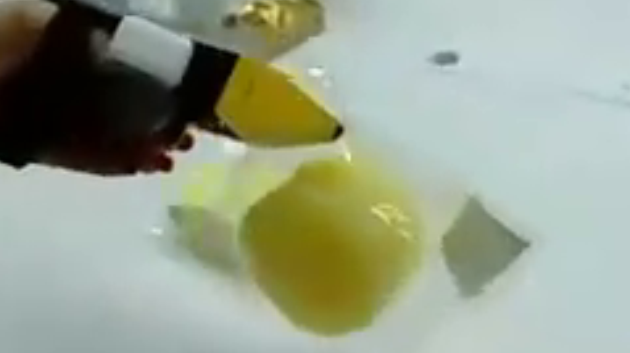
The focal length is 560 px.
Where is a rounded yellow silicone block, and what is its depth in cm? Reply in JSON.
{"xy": [336, 243], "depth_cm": 22.7}
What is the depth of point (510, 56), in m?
0.603
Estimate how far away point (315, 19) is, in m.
0.765
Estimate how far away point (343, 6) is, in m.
0.889
